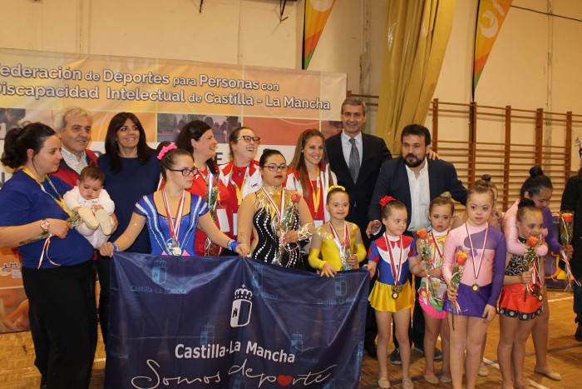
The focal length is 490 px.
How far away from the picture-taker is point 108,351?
289 cm

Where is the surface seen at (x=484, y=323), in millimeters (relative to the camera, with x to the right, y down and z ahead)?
(1262, 841, 3213)

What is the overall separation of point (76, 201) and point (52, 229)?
37 cm

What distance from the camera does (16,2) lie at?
5.45m

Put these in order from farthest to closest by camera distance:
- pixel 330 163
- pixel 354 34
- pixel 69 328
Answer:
pixel 354 34, pixel 330 163, pixel 69 328

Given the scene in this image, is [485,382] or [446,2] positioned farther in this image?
[446,2]

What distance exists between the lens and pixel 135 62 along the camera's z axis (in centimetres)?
531

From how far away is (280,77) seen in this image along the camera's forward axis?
5.88m

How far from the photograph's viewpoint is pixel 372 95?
24.3 feet

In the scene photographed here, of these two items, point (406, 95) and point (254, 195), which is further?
point (406, 95)

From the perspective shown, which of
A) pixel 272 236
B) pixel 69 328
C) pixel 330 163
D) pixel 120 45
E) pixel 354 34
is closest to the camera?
pixel 69 328

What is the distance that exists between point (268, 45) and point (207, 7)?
3.02 feet

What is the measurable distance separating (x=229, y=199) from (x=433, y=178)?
1616 mm

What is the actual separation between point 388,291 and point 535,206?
1174mm

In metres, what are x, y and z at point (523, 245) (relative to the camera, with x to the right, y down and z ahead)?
(1.58, 0.34, 3.34)

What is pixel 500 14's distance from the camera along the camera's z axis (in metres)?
8.08

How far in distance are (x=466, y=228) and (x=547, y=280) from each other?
14.8 ft

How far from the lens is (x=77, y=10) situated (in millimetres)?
5734

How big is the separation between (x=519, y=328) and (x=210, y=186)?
242cm

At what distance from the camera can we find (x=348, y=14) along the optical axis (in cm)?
725

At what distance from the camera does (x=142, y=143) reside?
3.57 meters

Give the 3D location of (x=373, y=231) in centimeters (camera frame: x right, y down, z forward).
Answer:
(60, 27, 357)

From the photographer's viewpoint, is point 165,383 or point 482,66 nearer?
point 165,383
